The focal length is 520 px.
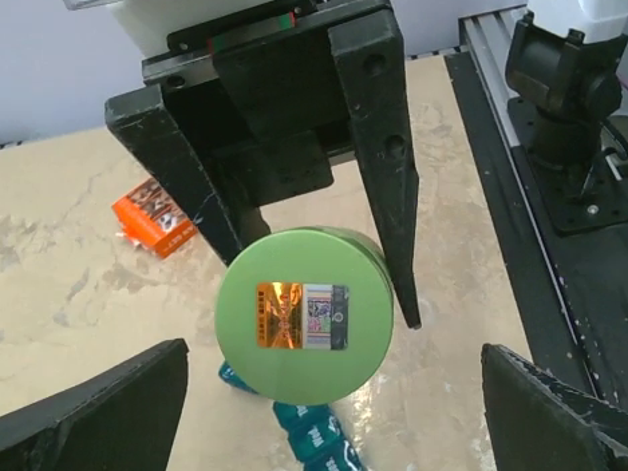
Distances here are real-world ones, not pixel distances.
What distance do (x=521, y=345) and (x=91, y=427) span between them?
1.240ft

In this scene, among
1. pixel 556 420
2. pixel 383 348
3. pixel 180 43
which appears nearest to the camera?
pixel 556 420

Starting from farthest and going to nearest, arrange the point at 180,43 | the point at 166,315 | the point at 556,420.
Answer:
the point at 166,315
the point at 180,43
the point at 556,420

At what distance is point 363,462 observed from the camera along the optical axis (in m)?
0.381

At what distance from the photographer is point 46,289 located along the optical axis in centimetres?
59.6

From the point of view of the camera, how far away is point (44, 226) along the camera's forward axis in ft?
2.193

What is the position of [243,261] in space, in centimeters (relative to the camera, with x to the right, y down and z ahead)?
(-1.9, 0.7, 14.4)

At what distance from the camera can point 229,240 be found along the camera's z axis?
8.09 inches

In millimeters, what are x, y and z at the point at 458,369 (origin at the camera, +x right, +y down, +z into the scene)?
(117, 109, 408)

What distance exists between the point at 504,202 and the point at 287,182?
33.1 centimetres

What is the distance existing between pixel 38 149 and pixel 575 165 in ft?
2.345

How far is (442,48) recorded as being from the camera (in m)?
0.750

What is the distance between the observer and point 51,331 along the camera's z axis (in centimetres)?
55.3

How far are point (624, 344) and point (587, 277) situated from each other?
0.067m

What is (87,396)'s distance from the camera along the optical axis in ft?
0.341

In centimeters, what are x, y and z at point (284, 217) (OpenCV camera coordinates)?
(-3.1, -1.9, 57.2)

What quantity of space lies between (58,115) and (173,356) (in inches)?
31.99

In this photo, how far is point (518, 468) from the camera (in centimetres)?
10.8

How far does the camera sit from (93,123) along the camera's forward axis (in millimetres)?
848

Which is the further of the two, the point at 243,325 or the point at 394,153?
the point at 394,153

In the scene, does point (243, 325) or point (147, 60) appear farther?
point (147, 60)

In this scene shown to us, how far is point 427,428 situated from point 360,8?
1.041ft

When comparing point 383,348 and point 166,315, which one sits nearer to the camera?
point 383,348
